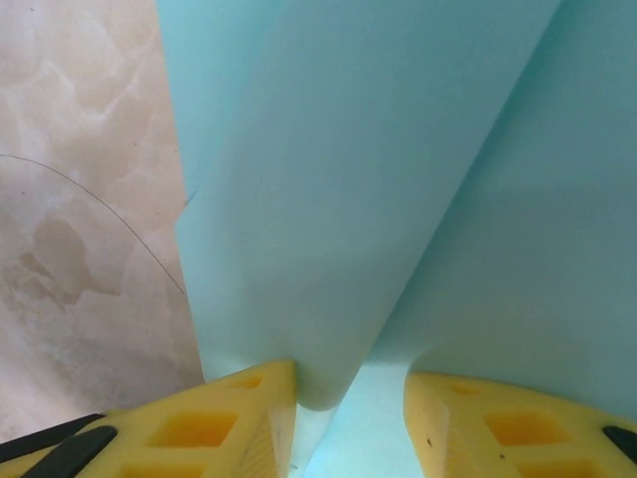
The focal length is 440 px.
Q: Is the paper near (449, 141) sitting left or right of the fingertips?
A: right
